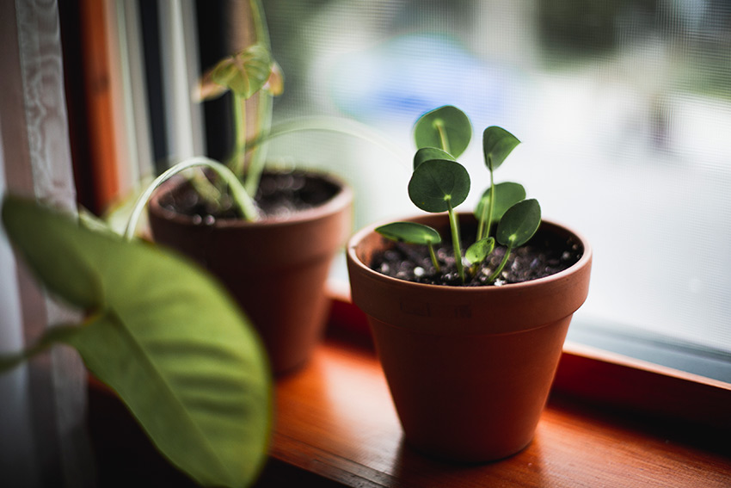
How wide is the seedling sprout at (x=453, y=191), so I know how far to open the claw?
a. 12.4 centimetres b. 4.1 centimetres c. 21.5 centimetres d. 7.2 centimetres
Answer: d
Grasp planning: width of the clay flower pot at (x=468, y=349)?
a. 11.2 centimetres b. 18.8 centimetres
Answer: a
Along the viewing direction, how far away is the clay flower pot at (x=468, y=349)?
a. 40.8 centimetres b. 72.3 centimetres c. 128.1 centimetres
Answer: a
